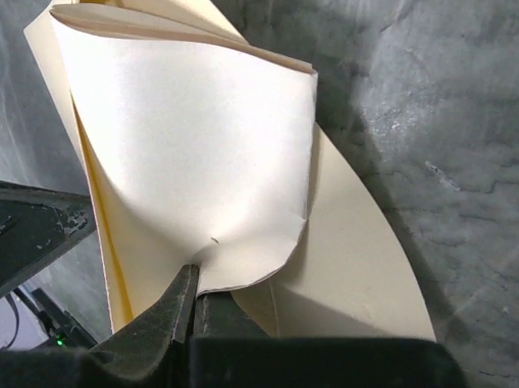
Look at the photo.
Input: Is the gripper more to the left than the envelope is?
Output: Yes
